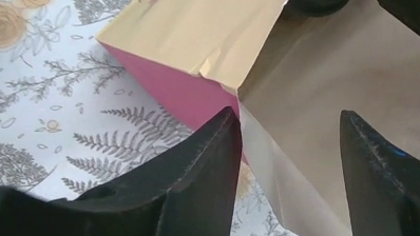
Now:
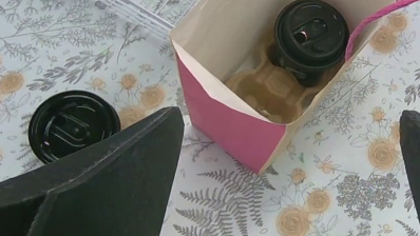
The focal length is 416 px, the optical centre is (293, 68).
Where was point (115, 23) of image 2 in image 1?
out of view
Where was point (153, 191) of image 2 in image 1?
on the gripper
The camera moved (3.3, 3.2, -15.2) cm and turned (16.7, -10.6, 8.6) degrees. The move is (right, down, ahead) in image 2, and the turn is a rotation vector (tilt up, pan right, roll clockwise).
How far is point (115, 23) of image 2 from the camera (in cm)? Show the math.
Match in image 1: out of view, so can't triangulate
Depth by eye ≈ 56.8 cm
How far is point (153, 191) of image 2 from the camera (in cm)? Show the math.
Match in image 1: it moves with the camera, so can't triangulate
Depth by eye ≈ 12.1 cm
